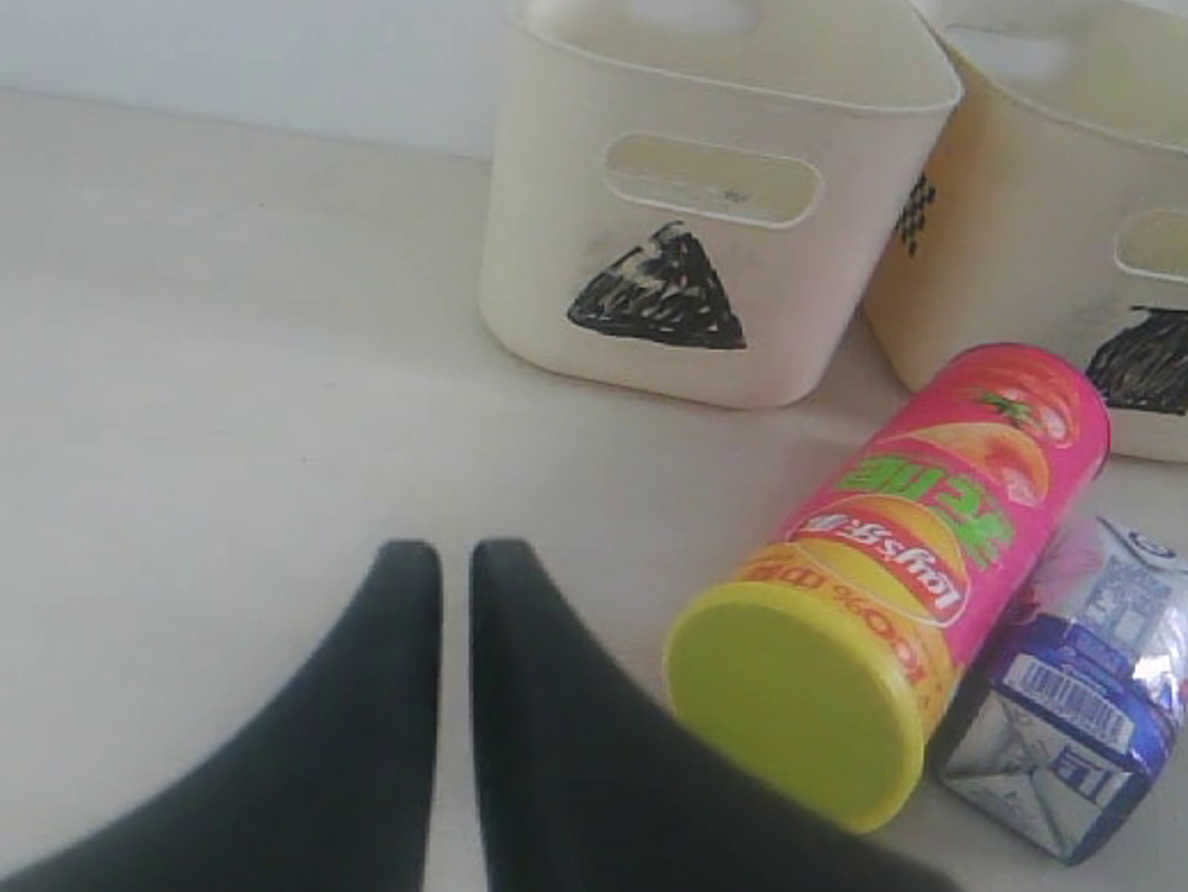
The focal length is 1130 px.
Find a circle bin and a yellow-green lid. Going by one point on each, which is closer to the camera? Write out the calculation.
Circle bin: pixel (727, 109), depth ~ 39.6 cm
Yellow-green lid: pixel (782, 683), depth ~ 29.6 cm
Depths: 29.6 < 39.6
Closer to the camera: yellow-green lid
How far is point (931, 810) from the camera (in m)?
0.331
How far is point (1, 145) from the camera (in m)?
0.589
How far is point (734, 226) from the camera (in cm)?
42.9
